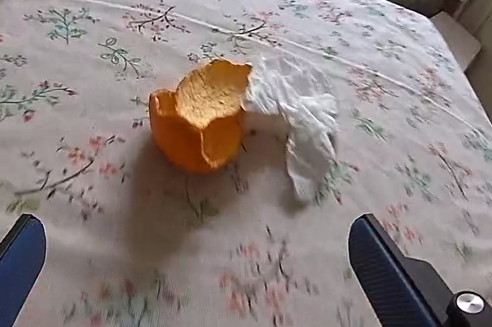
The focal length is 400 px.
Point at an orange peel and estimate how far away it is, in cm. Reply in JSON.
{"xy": [198, 118], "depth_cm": 20.8}
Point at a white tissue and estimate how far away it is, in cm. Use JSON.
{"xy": [289, 89], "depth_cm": 25.7}
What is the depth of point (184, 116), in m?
0.201
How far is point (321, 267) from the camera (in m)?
0.205
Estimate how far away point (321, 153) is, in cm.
24.3
